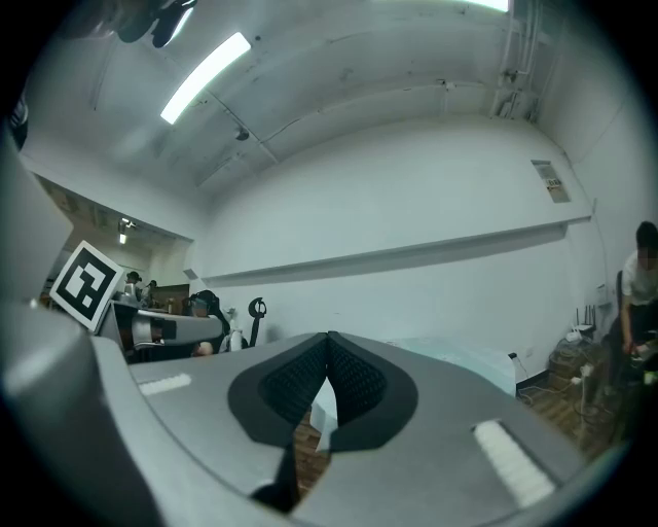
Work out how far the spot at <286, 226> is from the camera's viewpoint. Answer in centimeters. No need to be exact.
171

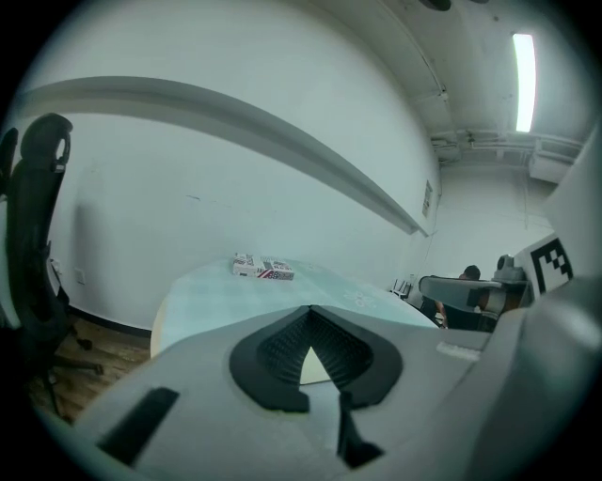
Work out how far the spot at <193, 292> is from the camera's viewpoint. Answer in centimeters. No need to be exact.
31

